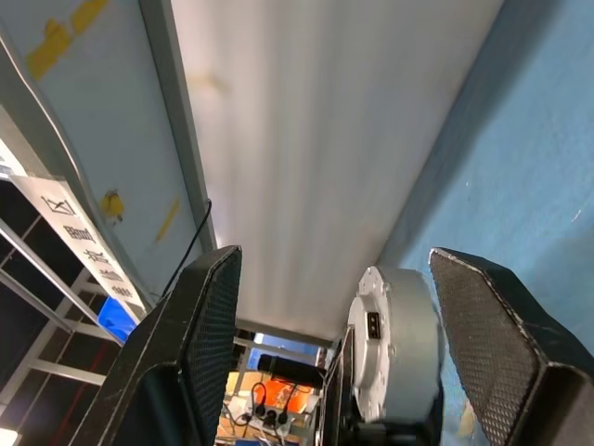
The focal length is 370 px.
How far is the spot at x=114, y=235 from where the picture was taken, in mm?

I'd say 408 mm.

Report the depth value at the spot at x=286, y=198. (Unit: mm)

796 mm from the camera.

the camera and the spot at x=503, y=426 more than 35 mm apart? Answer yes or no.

yes

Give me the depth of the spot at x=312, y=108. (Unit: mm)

Its depth is about 591 mm.

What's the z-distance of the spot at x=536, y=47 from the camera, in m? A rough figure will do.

It's about 0.30 m away.

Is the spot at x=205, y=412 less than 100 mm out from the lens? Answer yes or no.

yes

